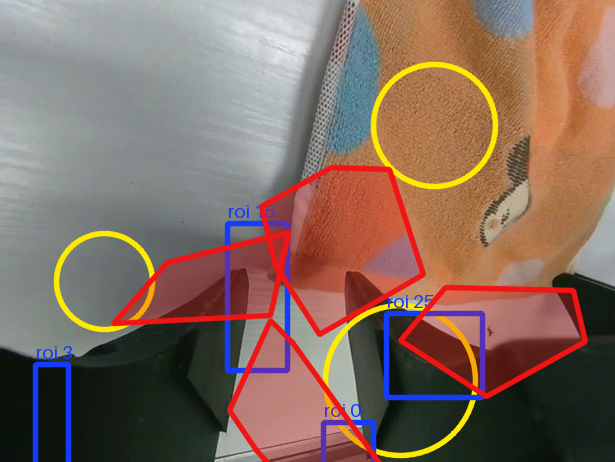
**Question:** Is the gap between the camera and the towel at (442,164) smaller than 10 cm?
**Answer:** no

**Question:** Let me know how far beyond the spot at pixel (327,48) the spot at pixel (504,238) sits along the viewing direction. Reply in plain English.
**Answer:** 8.1 cm farther.

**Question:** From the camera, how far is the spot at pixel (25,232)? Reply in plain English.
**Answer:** I'd say 11.0 cm.

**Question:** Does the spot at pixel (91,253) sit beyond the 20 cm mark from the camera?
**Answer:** no

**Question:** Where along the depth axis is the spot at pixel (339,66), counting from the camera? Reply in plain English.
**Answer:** Somewhere near 12.8 cm.

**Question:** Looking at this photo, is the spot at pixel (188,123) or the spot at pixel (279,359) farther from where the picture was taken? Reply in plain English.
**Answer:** I'd go with the spot at pixel (279,359).

